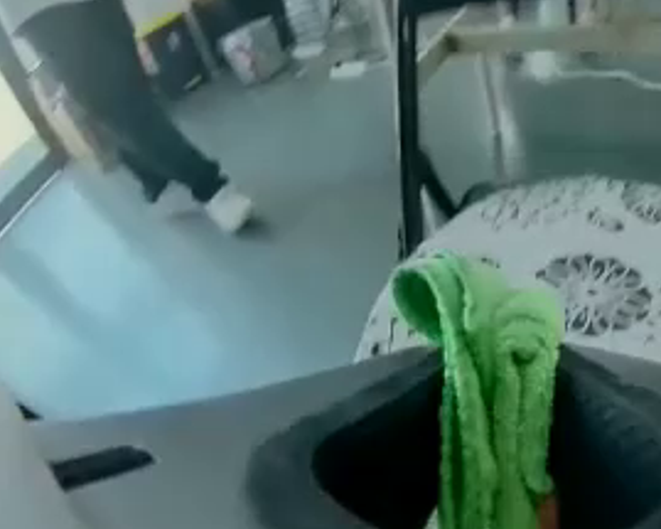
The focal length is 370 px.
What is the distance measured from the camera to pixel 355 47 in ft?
6.933

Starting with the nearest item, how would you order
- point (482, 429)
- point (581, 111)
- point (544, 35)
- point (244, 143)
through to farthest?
1. point (482, 429)
2. point (544, 35)
3. point (581, 111)
4. point (244, 143)

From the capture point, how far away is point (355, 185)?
4.251 feet

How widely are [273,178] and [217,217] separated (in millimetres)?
264

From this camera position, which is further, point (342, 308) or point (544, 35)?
point (342, 308)

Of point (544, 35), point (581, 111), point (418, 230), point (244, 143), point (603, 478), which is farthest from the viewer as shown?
point (244, 143)

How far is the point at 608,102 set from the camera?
0.906 metres

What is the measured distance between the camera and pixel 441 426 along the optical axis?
0.334 ft

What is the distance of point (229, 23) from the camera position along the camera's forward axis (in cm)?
244.9

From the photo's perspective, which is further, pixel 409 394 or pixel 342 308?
pixel 342 308

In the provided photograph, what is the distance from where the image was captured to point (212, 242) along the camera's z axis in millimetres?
1469

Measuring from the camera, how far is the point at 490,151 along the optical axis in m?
1.051

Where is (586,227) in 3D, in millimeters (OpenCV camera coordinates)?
(237, -26, 298)

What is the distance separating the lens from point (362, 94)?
1735 mm

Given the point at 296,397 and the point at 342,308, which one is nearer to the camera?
the point at 296,397

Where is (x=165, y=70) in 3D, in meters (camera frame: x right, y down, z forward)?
(-1.254, -1.256, 2.569)

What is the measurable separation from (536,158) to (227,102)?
209.0cm

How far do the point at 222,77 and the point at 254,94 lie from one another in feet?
2.166

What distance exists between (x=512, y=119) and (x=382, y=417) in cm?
126.7

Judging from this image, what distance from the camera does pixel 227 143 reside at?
1980 mm

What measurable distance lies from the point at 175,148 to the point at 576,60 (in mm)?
1616

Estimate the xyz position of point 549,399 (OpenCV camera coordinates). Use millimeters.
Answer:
(56, 41, 92)

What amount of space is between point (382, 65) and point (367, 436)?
2124 mm
